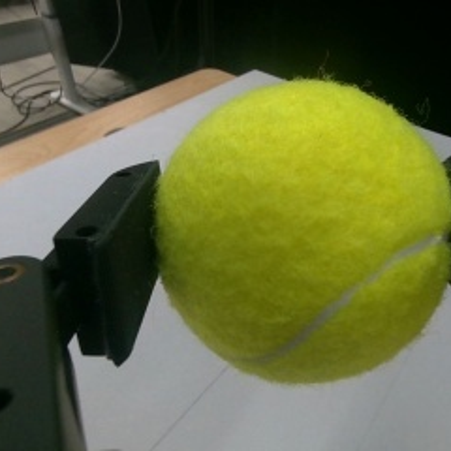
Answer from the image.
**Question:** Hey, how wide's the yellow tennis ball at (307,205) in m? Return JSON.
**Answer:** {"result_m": 0.067}

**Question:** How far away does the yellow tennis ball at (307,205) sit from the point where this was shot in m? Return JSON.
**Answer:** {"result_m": 0.077}

